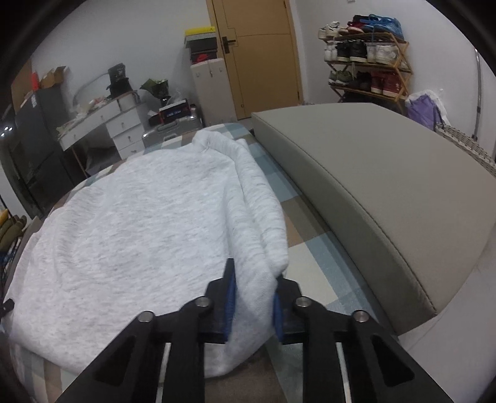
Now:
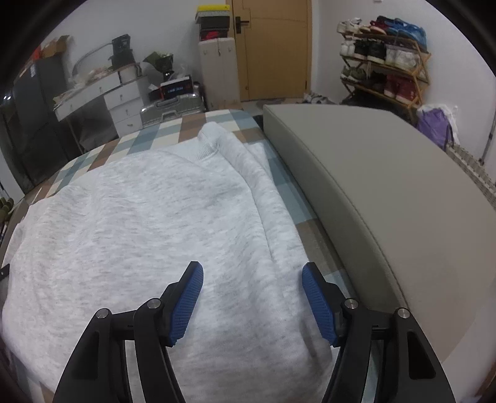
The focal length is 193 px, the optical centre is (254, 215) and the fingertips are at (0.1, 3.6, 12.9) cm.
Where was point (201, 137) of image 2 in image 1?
[195, 141]
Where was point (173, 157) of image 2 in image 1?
[173, 150]
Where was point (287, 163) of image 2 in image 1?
[278, 160]
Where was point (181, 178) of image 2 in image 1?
[180, 162]
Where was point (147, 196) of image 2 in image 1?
[154, 178]
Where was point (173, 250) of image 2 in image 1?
[177, 224]
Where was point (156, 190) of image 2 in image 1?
[161, 173]
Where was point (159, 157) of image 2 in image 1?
[162, 152]
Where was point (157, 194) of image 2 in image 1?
[163, 176]
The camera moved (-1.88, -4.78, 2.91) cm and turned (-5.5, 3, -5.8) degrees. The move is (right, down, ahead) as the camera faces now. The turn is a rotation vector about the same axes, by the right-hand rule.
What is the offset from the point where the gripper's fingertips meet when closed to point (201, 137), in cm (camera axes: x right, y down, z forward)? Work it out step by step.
Same point in image 1: (195, 141)
Lens distortion: small
Corrected for the turn = (195, 141) rotated by (5.5, -3, 5.8) degrees = (190, 111)
Parallax in y = 111 − 137 = -26 px
Pixels from centre = 111 − 215 = -104 px
Depth = (focal length × move down − pixels from centre × move ahead) ÷ parallax = (193 × (-4.78) − (-104) × 2.91) ÷ (-26) = (-922.54 − (-302.64)) ÷ (-26) = -619.9 ÷ (-26) = 23.8 cm
Right of the camera ≈ -7.1 cm
Down from the camera ≈ -10.5 cm
From the fingertips = (right, down, depth) − fingertips = (-7.1, -10.5, 23.8) − (0.1, 3.6, 12.9) = (-7.2, -14.1, 10.9) cm
Would closing now pinch that exact spot? no
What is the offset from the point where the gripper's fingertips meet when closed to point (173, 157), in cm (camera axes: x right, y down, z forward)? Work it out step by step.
Same point in image 1: (173, 150)
Lens distortion: too large to triangulate
Estimated depth ≈ 19.2 cm
Right of the camera ≈ -8.9 cm
Down from the camera ≈ -6.3 cm
From the fingertips = (right, down, depth) − fingertips = (-8.9, -6.3, 19.2) − (0.1, 3.6, 12.9) = (-9.0, -9.9, 6.3) cm
Would closing now pinch that exact spot? no
